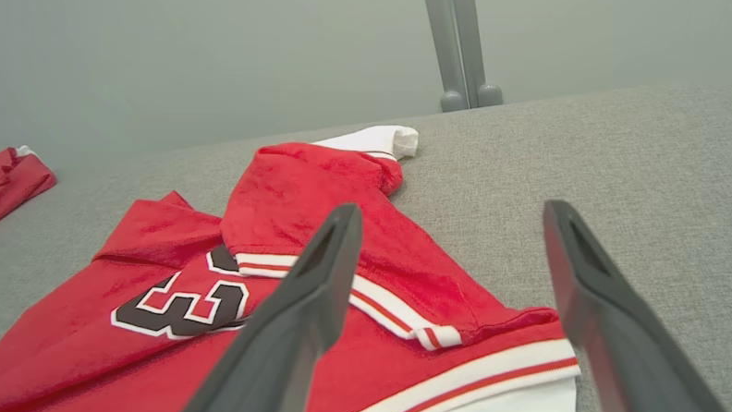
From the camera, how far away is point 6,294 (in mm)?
403

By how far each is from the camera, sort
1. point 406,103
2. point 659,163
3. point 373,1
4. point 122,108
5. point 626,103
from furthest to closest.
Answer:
1. point 122,108
2. point 406,103
3. point 373,1
4. point 626,103
5. point 659,163

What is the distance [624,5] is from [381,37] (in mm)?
380

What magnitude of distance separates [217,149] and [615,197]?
41.5 cm

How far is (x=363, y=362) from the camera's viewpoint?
248 millimetres

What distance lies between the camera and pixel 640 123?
349 millimetres

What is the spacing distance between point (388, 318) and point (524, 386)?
0.078m

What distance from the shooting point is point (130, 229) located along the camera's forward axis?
34.3cm

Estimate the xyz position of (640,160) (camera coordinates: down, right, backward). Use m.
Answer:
(-0.034, 0.205, -0.312)

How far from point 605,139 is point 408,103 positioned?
0.480 metres

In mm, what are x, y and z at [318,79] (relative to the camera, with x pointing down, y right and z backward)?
(-218, -80, -790)

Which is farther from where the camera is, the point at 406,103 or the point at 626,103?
the point at 406,103

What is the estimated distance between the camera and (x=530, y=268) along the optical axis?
265 mm

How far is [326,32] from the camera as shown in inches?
28.80

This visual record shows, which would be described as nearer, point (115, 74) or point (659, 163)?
point (659, 163)

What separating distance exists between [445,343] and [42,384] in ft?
0.759

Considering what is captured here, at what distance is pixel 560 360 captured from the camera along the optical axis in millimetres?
202

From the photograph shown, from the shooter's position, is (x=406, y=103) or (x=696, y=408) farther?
(x=406, y=103)

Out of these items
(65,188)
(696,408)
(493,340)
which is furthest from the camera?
(65,188)

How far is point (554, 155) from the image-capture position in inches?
13.57

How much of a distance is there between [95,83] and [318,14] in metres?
0.447

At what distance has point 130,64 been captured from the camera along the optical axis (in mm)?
834

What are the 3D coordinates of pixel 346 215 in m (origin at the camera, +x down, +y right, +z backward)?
(0.002, -0.004, -0.102)
